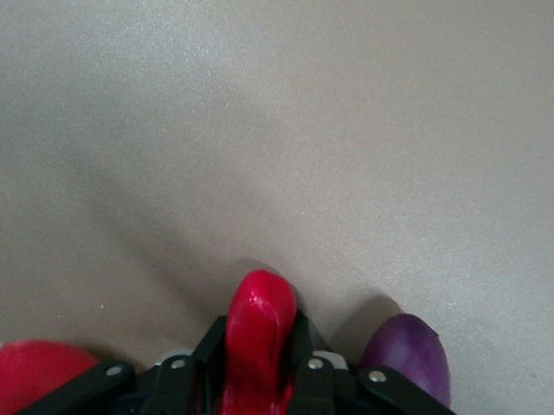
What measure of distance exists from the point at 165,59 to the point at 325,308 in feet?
0.405

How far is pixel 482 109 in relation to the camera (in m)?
0.149

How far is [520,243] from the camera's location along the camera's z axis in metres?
0.152

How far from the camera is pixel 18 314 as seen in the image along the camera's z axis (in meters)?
0.151

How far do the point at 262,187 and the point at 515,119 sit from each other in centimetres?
11.1

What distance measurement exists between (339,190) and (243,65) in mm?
65

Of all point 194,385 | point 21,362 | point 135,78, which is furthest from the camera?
point 135,78

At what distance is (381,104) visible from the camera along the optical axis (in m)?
0.149

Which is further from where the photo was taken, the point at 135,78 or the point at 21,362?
the point at 135,78

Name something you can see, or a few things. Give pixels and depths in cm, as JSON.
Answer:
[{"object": "chili pepper", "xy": [257, 350], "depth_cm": 12.8}]

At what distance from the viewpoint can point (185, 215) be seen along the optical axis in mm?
150

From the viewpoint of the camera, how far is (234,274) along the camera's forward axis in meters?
0.151

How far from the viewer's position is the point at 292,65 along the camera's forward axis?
0.148 m

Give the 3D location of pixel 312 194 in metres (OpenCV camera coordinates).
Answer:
(0.015, -0.006, 0.150)

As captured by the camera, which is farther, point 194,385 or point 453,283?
point 453,283

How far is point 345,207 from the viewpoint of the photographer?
0.151 metres

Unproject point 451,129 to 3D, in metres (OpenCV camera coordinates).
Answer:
(0.073, -0.033, 0.150)
